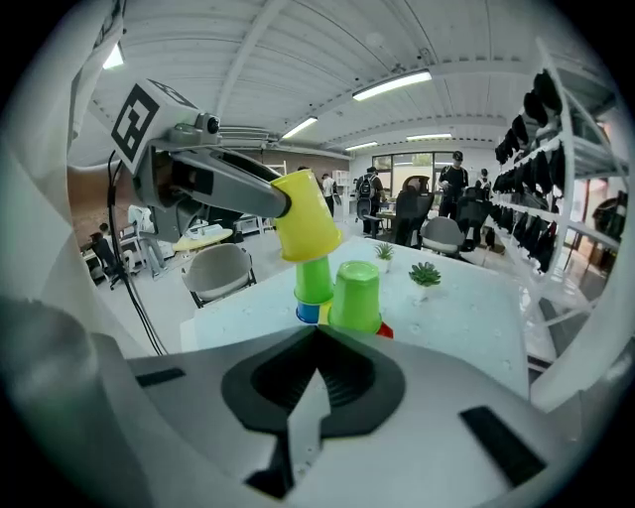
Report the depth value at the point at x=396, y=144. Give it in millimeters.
4293 mm.
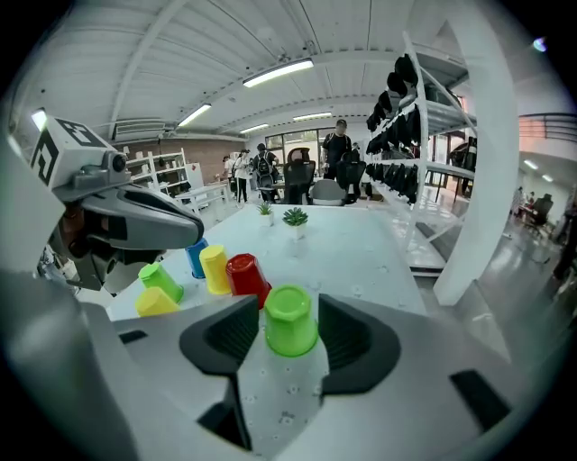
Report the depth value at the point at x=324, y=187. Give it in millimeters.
1654 mm.
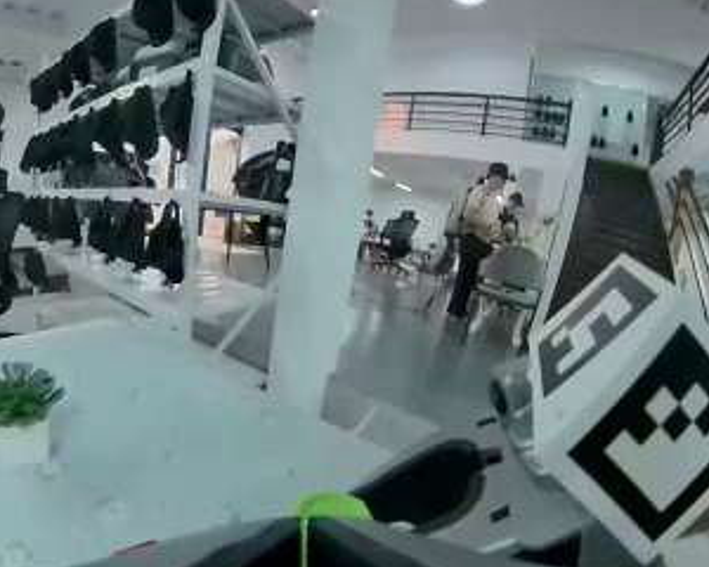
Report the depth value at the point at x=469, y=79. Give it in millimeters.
6046 mm.
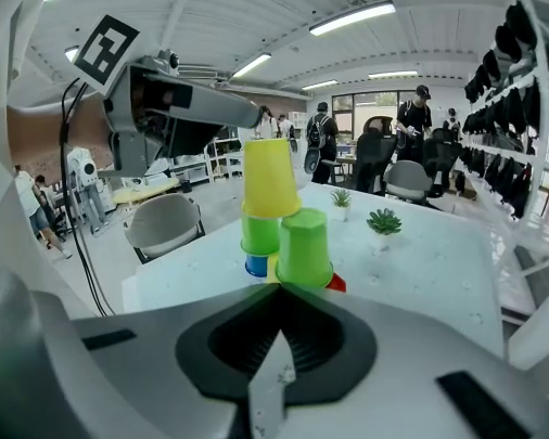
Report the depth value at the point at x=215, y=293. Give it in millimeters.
274 mm.
